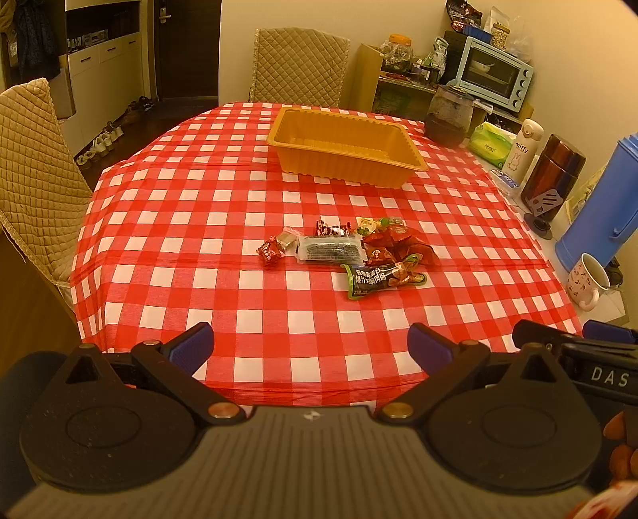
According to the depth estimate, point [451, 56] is 114.0 cm from the camera.
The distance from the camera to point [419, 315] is 33.7 cm.
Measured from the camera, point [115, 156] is 190.9 cm away.
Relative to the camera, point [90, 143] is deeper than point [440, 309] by 150.2 cm.
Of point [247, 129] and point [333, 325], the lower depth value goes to point [333, 325].
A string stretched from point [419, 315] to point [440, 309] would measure 3.6 cm.
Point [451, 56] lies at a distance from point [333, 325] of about 151.1 cm.
